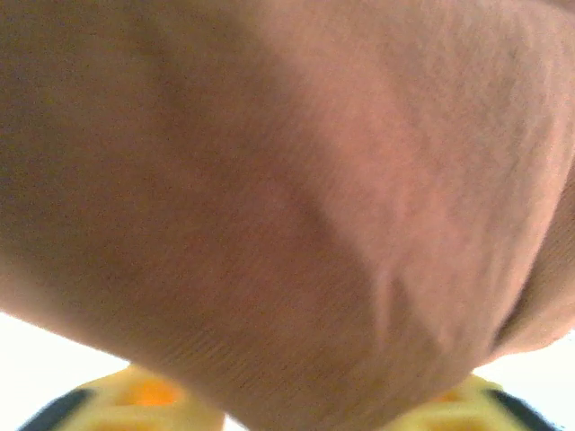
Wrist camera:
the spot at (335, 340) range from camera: 9.4 centimeters.
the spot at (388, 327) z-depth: 9.7 centimeters.
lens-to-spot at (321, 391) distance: 9.1 centimeters.
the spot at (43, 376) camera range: 14.5 centimeters.
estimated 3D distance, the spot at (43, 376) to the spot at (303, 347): 12.2 centimeters.
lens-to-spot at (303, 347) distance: 9.2 centimeters.
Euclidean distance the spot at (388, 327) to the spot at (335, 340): 1.6 centimeters.
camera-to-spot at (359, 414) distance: 9.2 centimeters.
